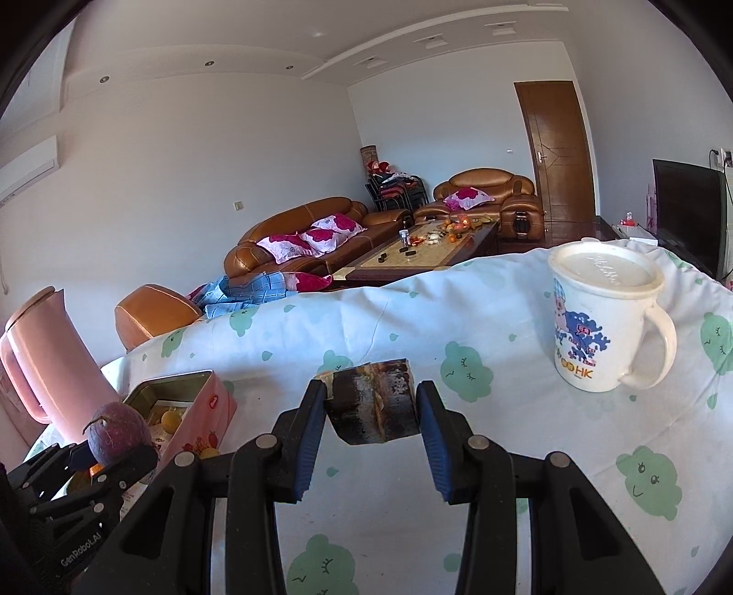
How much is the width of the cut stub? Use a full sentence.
The breadth of the cut stub is about 0.035 m.
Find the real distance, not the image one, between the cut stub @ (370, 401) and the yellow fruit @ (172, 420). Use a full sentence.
Going straight from the cut stub @ (370, 401) to the yellow fruit @ (172, 420) covers 0.266 m.
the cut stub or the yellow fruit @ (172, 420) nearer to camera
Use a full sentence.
Between the yellow fruit @ (172, 420) and the cut stub, the nearer to the camera turns out to be the cut stub.
